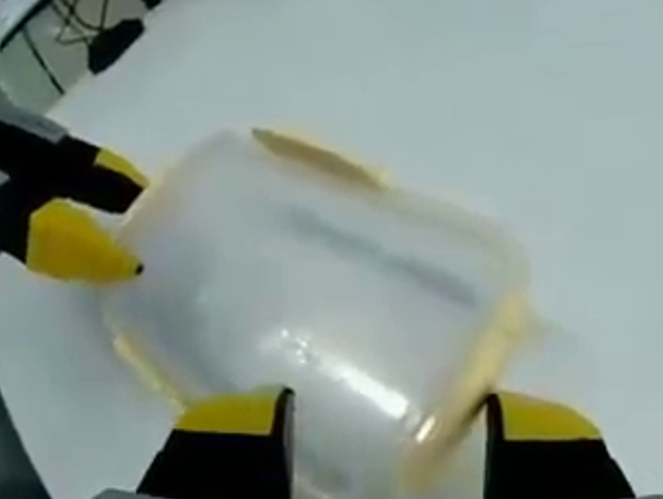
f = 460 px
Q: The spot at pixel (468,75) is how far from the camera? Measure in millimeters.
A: 280 mm
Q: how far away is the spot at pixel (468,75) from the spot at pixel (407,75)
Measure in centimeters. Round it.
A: 4 cm
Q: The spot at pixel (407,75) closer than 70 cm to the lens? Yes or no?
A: yes
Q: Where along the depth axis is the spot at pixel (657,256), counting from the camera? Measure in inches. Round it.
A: 7 in
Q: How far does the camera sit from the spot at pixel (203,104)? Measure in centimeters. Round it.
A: 38 cm
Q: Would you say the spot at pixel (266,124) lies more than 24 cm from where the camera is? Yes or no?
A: yes
